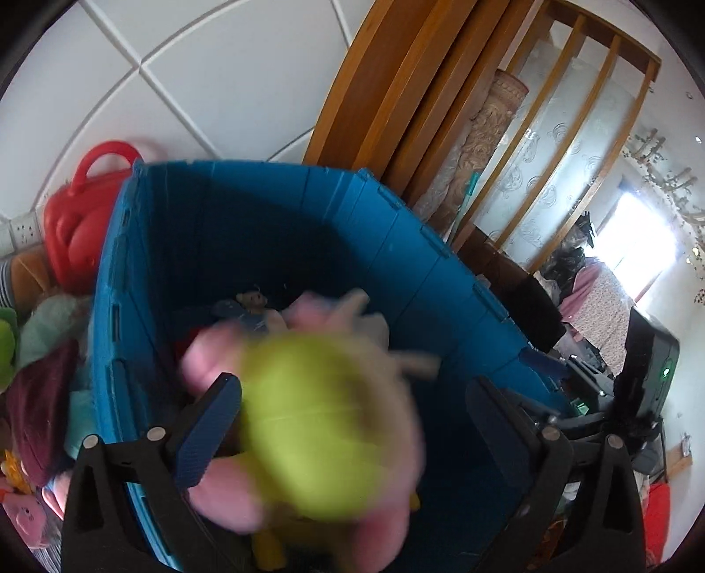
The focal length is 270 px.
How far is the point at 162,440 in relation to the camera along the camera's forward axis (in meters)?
0.061

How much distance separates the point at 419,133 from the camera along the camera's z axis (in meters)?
0.642

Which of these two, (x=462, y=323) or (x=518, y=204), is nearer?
(x=462, y=323)

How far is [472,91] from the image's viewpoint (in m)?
0.592

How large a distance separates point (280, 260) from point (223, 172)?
0.221 m

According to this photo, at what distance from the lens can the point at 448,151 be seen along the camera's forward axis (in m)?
0.802

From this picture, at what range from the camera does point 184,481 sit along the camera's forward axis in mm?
57

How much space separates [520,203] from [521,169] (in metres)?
0.173

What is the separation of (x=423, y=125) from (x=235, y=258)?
60.0 cm

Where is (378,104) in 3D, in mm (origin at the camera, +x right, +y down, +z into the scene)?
(63, -471, 533)

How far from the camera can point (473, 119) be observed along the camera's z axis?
79.6cm

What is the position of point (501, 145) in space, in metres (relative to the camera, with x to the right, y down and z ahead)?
(0.692, -0.711, 0.971)

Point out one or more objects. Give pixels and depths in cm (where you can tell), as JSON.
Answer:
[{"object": "blue bin", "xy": [397, 247], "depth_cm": 42.0}, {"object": "red plastic case", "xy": [83, 216]}]

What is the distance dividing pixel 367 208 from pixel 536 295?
0.635 meters

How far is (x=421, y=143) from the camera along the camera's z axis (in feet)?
2.230

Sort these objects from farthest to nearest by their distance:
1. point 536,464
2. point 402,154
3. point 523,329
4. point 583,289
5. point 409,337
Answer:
point 583,289, point 523,329, point 402,154, point 409,337, point 536,464

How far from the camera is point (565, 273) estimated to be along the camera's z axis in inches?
102.74
